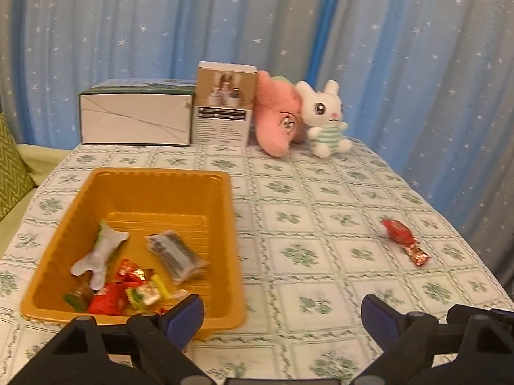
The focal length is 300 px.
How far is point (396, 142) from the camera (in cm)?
96.8
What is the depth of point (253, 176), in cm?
56.2
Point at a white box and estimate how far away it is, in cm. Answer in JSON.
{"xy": [136, 119], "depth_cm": 56.4}
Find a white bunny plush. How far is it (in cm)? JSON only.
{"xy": [326, 119], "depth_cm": 65.3}
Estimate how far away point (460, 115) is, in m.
0.839
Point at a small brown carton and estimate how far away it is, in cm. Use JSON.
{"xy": [223, 107], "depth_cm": 61.4}
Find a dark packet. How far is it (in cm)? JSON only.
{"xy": [177, 256], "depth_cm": 33.2}
